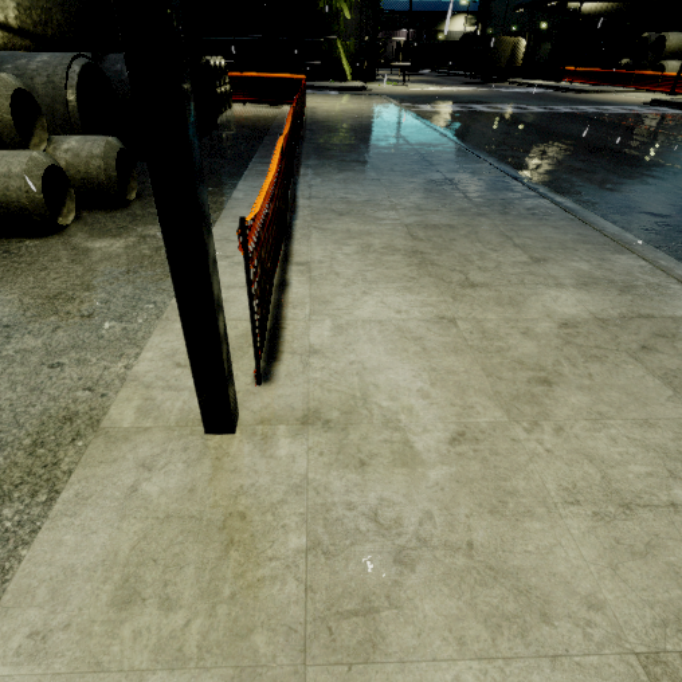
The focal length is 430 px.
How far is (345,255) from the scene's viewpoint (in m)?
4.84

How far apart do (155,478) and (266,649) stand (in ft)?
3.42

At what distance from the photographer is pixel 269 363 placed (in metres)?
3.12

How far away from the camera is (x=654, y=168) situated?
1043 centimetres

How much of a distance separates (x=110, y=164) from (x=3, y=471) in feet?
17.1

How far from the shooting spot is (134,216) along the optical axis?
20.6 ft

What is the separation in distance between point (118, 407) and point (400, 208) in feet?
16.2

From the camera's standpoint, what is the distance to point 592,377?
10.1 feet

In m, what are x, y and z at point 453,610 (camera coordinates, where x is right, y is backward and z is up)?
(0.45, -1.74, -1.10)

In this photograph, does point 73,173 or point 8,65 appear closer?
point 73,173

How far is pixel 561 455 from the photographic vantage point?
2.46 metres

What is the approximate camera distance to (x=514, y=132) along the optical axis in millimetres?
15082

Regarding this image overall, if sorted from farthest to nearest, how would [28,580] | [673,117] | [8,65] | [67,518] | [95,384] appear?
[673,117], [8,65], [95,384], [67,518], [28,580]

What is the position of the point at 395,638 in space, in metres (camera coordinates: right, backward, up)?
(0.21, -1.65, -1.15)

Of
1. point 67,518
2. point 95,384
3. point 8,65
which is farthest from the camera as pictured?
point 8,65

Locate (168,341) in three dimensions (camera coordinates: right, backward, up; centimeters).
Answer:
(-135, -332, -1)

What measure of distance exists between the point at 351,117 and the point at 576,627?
54.8 ft

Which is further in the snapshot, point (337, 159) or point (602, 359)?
point (337, 159)

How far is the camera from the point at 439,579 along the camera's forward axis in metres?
1.85

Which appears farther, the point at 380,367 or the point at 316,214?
the point at 316,214

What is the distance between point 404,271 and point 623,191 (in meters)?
6.69

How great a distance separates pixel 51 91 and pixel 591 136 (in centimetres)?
1536

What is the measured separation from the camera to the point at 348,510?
83.2 inches
